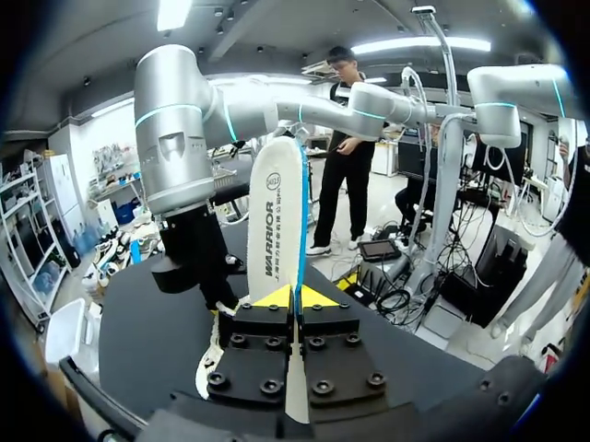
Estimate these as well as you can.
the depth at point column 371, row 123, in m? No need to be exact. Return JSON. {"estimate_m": 0.50}
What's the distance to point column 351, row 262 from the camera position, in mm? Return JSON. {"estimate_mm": 1637}
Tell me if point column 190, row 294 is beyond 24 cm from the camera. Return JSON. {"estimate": true}
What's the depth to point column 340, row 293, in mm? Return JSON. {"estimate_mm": 431}
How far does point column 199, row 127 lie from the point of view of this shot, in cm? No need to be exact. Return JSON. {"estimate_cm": 22}
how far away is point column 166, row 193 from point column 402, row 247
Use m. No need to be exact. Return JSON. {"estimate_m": 1.31}
